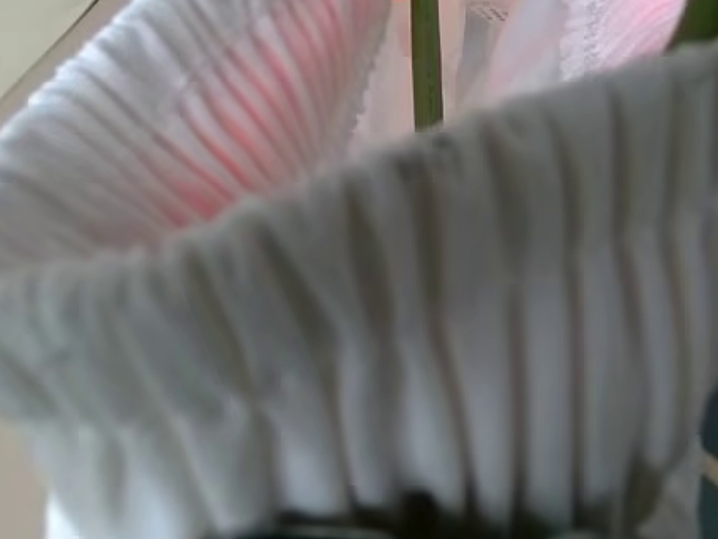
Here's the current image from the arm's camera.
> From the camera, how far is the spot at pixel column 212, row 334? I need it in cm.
about 6.8 cm
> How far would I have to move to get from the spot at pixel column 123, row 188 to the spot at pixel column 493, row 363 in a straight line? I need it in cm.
about 7.0 cm
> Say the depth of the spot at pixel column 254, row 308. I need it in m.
about 0.068 m
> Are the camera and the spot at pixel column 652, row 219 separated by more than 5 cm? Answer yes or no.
yes
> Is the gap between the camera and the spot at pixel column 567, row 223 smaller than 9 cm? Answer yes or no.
yes
